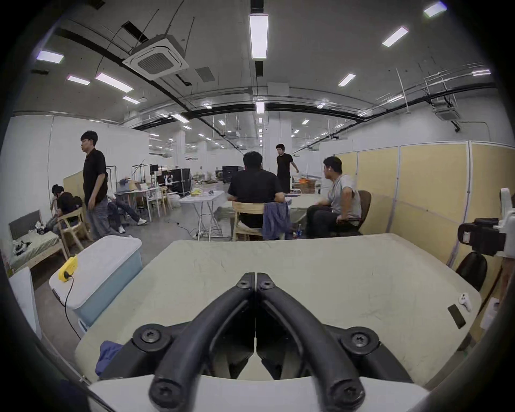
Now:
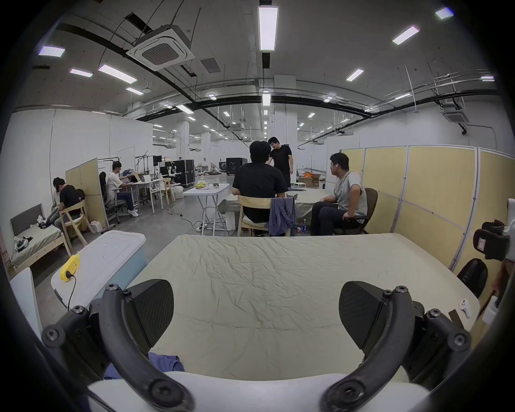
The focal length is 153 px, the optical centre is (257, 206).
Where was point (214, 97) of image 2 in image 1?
[209, 106]
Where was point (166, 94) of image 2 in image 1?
[162, 103]
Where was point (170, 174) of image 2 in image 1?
[167, 182]
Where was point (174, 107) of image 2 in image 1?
[170, 116]
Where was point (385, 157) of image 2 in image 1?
[377, 158]
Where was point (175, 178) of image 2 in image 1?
[171, 187]
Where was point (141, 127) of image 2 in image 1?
[137, 136]
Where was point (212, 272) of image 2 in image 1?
[205, 275]
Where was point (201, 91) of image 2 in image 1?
[196, 100]
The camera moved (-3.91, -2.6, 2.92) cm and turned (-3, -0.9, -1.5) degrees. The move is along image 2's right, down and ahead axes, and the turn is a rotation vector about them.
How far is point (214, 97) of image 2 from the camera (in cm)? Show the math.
Same point in image 1: (209, 106)
Lens distortion: too large to triangulate
Depth by eye ≈ 528.1 cm
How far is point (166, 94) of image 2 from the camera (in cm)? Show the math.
Same point in image 1: (162, 103)
Lens distortion: too large to triangulate
Depth by eye ≈ 503.6 cm
